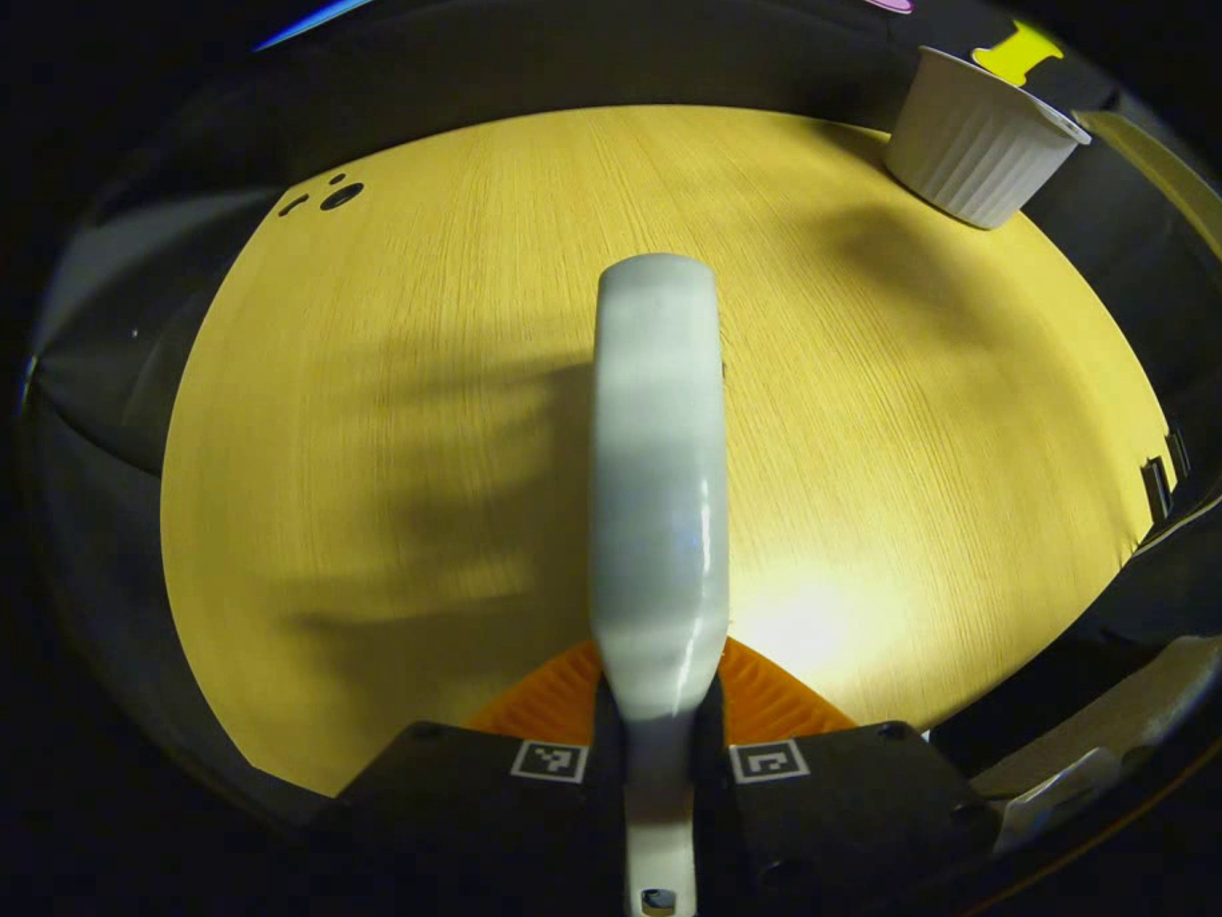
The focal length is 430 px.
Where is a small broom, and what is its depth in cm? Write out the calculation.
Location: (658, 477)
Edges: (591, 585), (729, 585)
Apparent span = 729 − 591 = 138 px
Physical span ≈ 3.6 cm
Distance = focal length × physical span / apparent span = 430 × 3.6 / 138 = 11.2 cm
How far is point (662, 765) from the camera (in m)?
0.09
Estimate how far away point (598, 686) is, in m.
0.11
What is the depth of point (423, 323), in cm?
21.3
